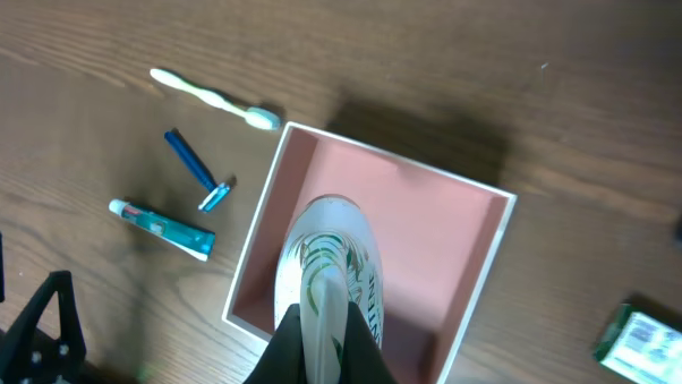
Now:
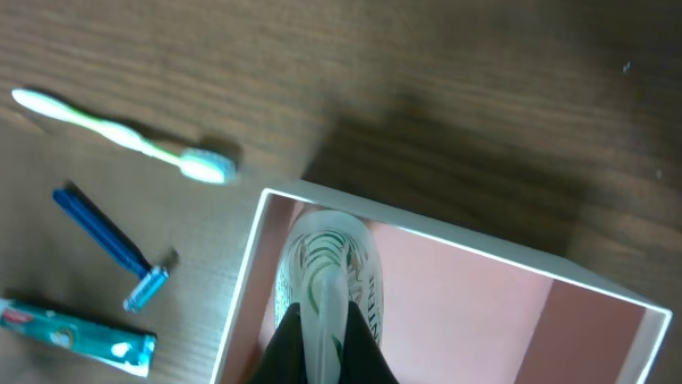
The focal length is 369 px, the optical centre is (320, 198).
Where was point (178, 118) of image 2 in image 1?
[248, 90]
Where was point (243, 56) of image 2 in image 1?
[292, 52]
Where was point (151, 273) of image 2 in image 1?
[218, 187]
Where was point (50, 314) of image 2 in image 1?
[151, 213]
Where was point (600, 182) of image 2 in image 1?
[523, 143]
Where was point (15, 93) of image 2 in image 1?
[152, 71]
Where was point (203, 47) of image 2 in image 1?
[268, 45]
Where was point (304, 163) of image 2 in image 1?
[324, 121]
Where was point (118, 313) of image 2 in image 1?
[194, 214]
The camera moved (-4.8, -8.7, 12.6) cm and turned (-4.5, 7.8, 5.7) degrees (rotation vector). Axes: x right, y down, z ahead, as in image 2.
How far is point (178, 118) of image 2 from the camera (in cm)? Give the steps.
In image 1: (248, 90)
Lens distortion: small
Without the rotation = (248, 90) rotated by (4.5, -7.8, -5.7) degrees = (179, 64)
Disparity in y = 64 - 118 = -54 px
Pixels from centre = 64 - 198 = -134 px
Depth = (focal length · move down - pixels from centre · move ahead) / disparity = (369 · (-8.7) - (-134) · 12.6) / (-54) = (-3210.3 - (-1688.4)) / (-54) = -1521.9 / (-54) = 28.2 cm
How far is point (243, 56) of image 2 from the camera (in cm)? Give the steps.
In image 1: (292, 52)
Lens distortion: small
Without the rotation = (292, 52) rotated by (4.5, -7.8, -5.7) degrees = (222, 20)
Disparity in y = 20 - 56 = -36 px
Pixels from centre = 20 - 198 = -178 px
Depth = (focal length · move down - pixels from centre · move ahead) / disparity = (369 · (-8.7) - (-178) · 12.6) / (-36) = (-3210.3 - (-2242.8)) / (-36) = -967.5 / (-36) = 26.9 cm
